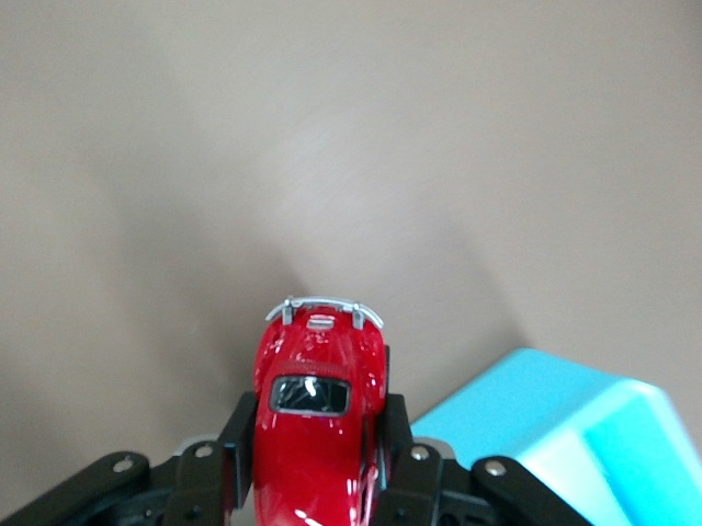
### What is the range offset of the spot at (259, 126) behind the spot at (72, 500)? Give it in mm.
168 mm

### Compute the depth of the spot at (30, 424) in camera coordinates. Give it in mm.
264 mm

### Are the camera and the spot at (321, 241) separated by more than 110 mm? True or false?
true

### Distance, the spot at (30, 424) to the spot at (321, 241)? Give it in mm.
216 mm

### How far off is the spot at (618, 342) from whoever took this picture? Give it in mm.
314 mm

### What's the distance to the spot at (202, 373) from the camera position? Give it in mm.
275 mm

